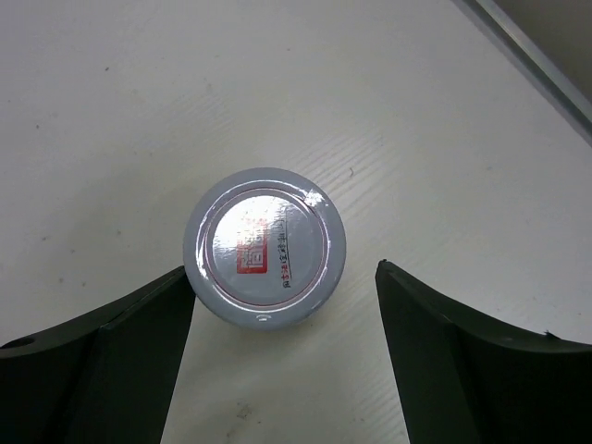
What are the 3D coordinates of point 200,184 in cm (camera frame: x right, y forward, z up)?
(-6.4, 23.8, 2.7)

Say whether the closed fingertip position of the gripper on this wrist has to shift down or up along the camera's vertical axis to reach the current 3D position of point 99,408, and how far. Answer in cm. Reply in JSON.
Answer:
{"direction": "down", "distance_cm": 2.0}

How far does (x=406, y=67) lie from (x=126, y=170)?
20.5 cm

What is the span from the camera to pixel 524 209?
9.35 inches

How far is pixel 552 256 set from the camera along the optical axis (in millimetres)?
232

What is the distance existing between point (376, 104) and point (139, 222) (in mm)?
177

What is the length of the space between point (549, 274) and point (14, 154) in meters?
0.361

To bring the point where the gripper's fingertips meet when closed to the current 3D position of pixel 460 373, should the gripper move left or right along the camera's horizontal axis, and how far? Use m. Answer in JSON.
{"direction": "right", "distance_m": 0.038}

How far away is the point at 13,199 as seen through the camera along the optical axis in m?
0.236

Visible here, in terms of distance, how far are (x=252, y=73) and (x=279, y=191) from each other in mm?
150

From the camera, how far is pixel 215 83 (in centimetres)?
25.1

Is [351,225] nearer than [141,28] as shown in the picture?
Yes

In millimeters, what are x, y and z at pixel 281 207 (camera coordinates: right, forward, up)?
(-6, 137, 7)

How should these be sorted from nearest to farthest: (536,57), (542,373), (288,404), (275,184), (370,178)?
1. (542,373)
2. (275,184)
3. (288,404)
4. (370,178)
5. (536,57)

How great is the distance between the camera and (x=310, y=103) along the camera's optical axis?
249 millimetres

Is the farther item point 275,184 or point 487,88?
point 487,88

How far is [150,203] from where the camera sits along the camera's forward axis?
0.774ft

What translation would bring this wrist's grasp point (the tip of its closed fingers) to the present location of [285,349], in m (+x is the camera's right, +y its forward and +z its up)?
(-0.002, 0.072, -0.056)

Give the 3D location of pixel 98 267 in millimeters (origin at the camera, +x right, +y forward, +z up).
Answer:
(-126, 228, -27)

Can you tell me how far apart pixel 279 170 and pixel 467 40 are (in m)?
0.209

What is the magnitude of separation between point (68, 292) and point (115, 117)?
119 millimetres

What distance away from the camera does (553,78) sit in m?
0.257

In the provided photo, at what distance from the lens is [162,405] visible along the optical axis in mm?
111

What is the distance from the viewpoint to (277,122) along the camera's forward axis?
0.246m

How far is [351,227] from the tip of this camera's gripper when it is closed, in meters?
0.096

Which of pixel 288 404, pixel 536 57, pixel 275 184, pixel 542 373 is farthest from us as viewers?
pixel 536 57

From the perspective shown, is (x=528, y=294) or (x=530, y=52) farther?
(x=530, y=52)
